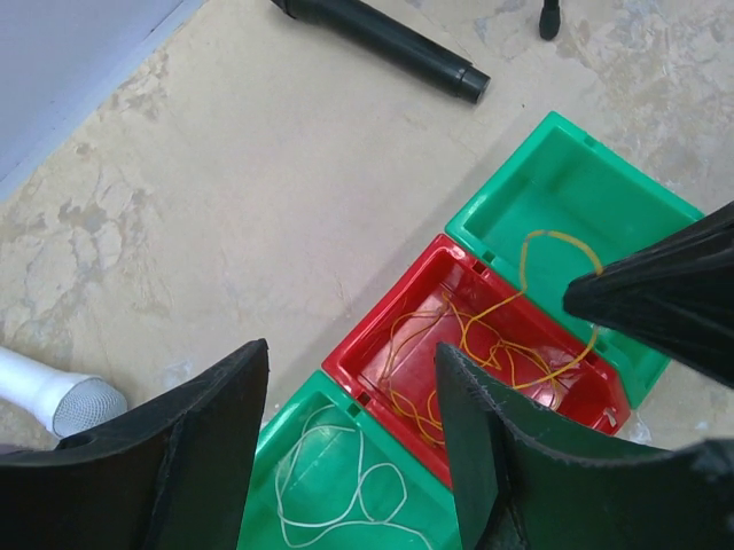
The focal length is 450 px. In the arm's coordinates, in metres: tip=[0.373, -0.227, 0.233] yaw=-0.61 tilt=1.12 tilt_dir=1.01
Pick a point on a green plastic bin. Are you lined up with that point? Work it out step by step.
Green plastic bin: at (317, 493)
Going straight down, the gripper lands at: (387, 381)
Gap right in the picture ≈ -0.054 m
Gap up in the picture ≈ -0.082 m
Picture right, in the arm's axes = (cos(yaw), sin(yaw)) = (cos(-0.61), sin(-0.61)) = (0.820, -0.573)
Picture up, in the arm's axes = (-sin(yaw), cos(yaw)) = (0.573, 0.820)
Move = gap right × picture right + gap up × picture up = -0.054 × (0.820, -0.573) + (-0.082) × (0.573, 0.820) = (-0.091, -0.036) m
Goal = tip + move = (0.373, -0.227) + (-0.091, -0.036) = (0.282, -0.263) m
Length of the move = √((-0.091)² + (-0.036)²) = 0.098 m
Lined up (within 0.02 m)? 0.098 ≥ 0.02, so no
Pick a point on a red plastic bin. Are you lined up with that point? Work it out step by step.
Red plastic bin: at (587, 394)
Going straight down, the gripper lands at: (387, 381)
Gap right in the picture ≈ 0.145 m
Gap up in the picture ≈ -0.011 m
Picture right, in the arm's axes = (cos(yaw), sin(yaw)) = (cos(-0.61), sin(-0.61)) = (0.820, -0.573)
Picture up, in the arm's axes = (-sin(yaw), cos(yaw)) = (0.573, 0.820)
Move = gap right × picture right + gap up × picture up = 0.145 × (0.820, -0.573) + (-0.011) × (0.573, 0.820) = (0.113, -0.092) m
Goal = tip + move = (0.373, -0.227) + (0.113, -0.092) = (0.486, -0.319) m
Length of the move = √(0.113² + (-0.092)²) = 0.146 m
Lined up (within 0.02 m)? 0.146 ≥ 0.02, so no
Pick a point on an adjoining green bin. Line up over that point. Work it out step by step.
Adjoining green bin: at (564, 183)
Going straight down, the gripper lands at: (387, 381)
Gap right in the picture ≈ 0.148 m
Gap up in the picture ≈ 0.155 m
Picture right, in the arm's axes = (cos(yaw), sin(yaw)) = (cos(-0.61), sin(-0.61)) = (0.820, -0.573)
Picture up, in the arm's axes = (-sin(yaw), cos(yaw)) = (0.573, 0.820)
Move = gap right × picture right + gap up × picture up = 0.148 × (0.820, -0.573) + 0.155 × (0.573, 0.820) = (0.210, 0.042) m
Goal = tip + move = (0.373, -0.227) + (0.210, 0.042) = (0.583, -0.185) m
Length of the move = √(0.210² + 0.042²) = 0.214 m
Lined up to begin with (within 0.02 m)? 0.214 ≥ 0.02, so no
